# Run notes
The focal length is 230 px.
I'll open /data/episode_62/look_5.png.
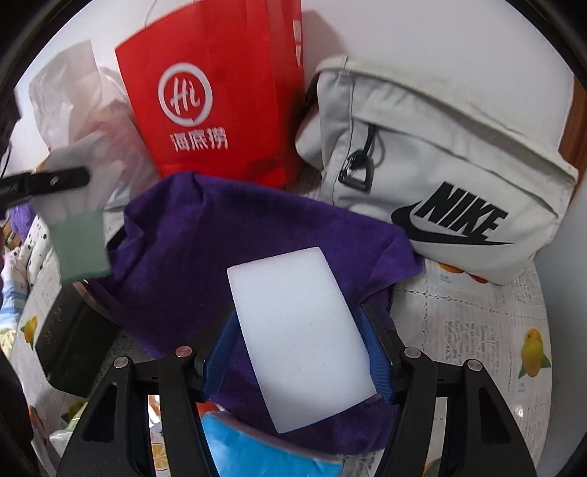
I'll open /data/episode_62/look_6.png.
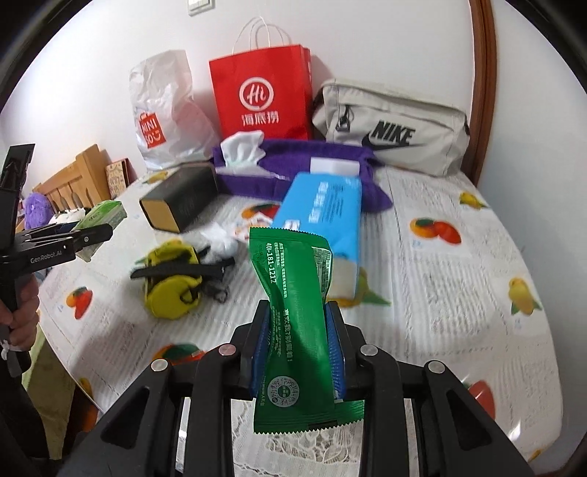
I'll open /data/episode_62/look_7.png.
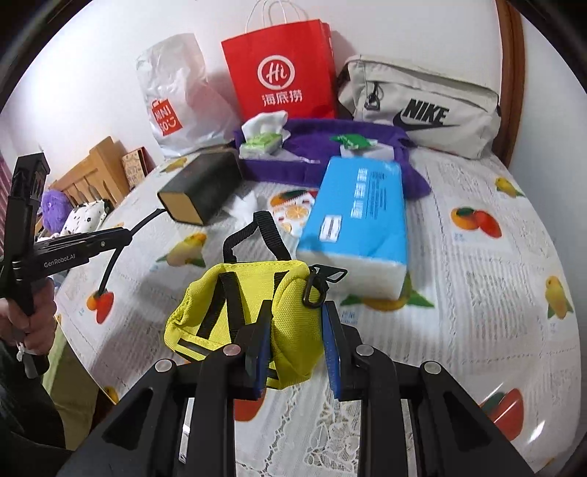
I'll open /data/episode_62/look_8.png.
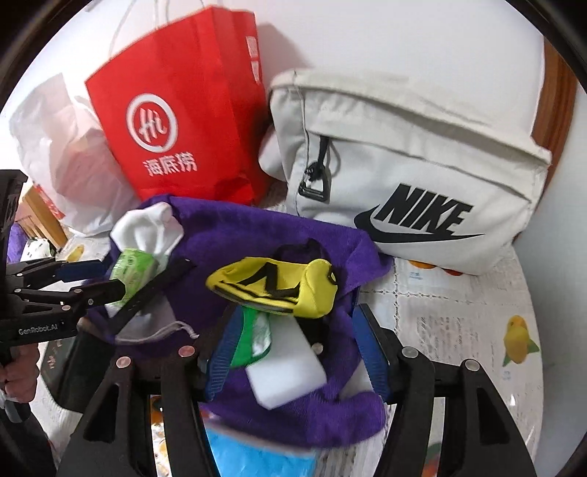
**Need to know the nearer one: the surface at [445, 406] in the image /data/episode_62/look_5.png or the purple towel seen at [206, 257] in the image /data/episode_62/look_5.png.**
The surface at [445, 406] in the image /data/episode_62/look_5.png

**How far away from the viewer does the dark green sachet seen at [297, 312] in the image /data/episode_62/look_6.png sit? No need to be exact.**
11 centimeters

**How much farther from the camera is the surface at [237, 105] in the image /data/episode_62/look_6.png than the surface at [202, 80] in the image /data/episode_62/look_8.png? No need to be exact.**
29 centimeters

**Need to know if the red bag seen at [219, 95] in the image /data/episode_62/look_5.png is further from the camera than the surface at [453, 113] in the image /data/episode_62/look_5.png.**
Yes

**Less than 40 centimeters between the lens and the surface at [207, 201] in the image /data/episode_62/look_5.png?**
Yes

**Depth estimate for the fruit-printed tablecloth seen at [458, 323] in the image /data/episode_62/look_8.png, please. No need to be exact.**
19 centimeters

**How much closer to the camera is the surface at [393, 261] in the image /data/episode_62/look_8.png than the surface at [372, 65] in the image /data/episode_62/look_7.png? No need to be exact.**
7 centimeters

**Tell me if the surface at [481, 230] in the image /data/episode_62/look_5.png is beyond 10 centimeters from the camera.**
Yes

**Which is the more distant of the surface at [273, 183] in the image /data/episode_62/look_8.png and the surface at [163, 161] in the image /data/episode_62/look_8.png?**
The surface at [273, 183] in the image /data/episode_62/look_8.png

